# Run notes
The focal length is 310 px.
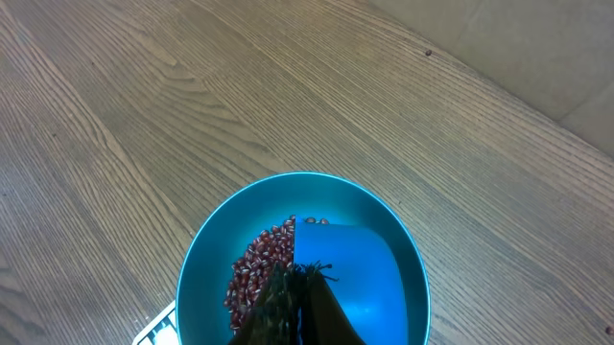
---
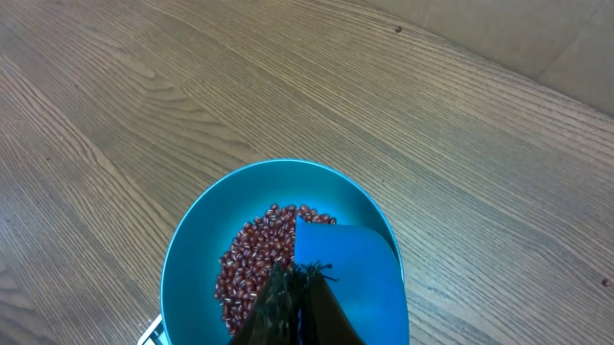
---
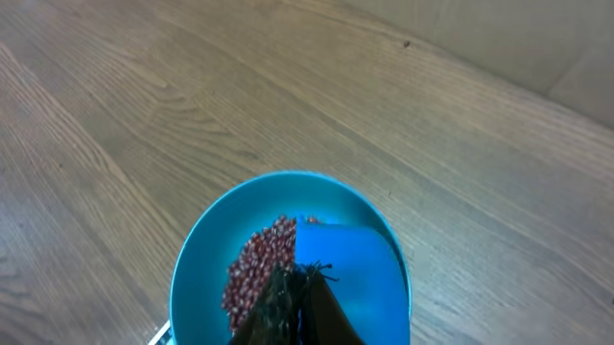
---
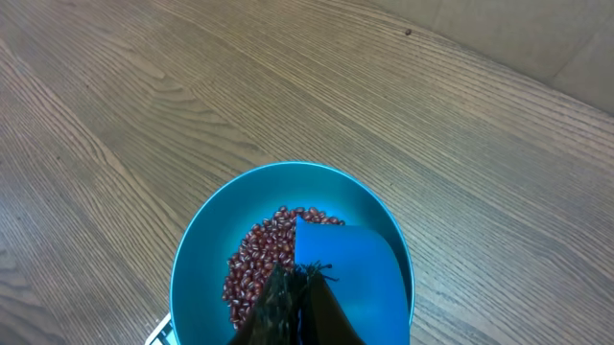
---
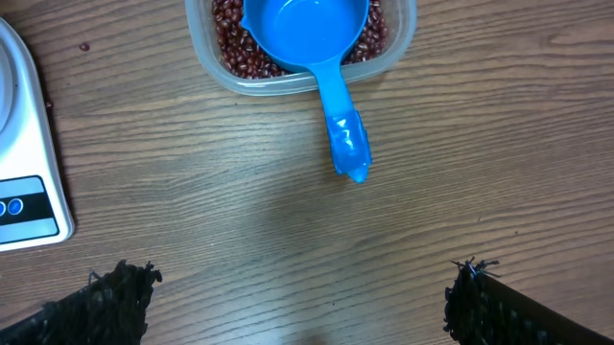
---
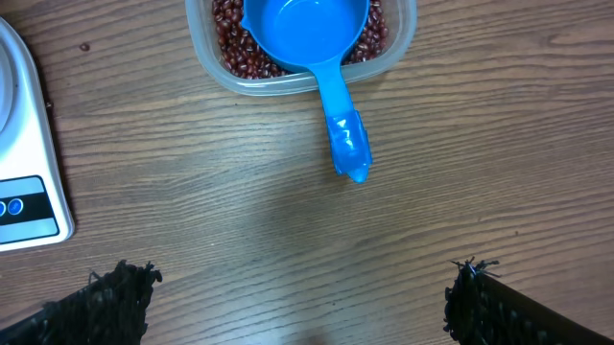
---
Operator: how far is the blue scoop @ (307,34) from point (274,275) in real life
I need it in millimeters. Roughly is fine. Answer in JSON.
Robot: {"result_mm": 221}
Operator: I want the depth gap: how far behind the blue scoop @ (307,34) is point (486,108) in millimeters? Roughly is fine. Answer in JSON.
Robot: {"result_mm": 49}
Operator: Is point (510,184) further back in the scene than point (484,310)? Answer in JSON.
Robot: {"result": true}
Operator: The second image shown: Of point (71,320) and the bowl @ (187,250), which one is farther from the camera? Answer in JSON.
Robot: {"result": "point (71,320)"}
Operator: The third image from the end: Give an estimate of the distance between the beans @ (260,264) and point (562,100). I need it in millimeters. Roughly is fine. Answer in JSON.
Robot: {"result_mm": 358}
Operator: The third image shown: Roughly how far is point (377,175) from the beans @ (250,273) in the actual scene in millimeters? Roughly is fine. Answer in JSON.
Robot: {"result_mm": 167}
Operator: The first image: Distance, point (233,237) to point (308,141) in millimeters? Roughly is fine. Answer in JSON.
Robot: {"result_mm": 148}
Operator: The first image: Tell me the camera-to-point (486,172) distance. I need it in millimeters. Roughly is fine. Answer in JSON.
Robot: {"result_mm": 331}
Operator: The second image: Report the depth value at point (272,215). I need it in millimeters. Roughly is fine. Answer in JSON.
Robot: {"result_mm": 281}
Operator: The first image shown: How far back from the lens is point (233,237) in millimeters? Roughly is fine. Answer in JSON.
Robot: {"result_mm": 258}
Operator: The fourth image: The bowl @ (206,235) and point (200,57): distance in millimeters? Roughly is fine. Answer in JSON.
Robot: {"result_mm": 286}
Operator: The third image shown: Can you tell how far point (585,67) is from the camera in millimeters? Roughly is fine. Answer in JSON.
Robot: {"result_mm": 296}
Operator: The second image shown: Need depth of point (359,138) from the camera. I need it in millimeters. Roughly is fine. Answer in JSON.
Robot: {"result_mm": 348}
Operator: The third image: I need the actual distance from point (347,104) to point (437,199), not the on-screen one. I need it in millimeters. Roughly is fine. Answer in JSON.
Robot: {"result_mm": 151}
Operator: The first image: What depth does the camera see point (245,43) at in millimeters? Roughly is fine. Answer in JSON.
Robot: {"result_mm": 419}
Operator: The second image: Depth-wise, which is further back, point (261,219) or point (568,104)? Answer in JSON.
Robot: {"result": "point (568,104)"}
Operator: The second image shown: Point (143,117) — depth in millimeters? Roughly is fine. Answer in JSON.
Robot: {"result_mm": 400}
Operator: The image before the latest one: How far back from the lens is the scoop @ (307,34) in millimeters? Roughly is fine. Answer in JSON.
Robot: {"result_mm": 254}
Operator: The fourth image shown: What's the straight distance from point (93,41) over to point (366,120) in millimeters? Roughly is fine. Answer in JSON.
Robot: {"result_mm": 436}
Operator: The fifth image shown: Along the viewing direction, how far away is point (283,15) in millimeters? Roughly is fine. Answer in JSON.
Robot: {"result_mm": 256}
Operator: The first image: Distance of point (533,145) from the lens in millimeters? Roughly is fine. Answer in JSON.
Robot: {"result_mm": 339}
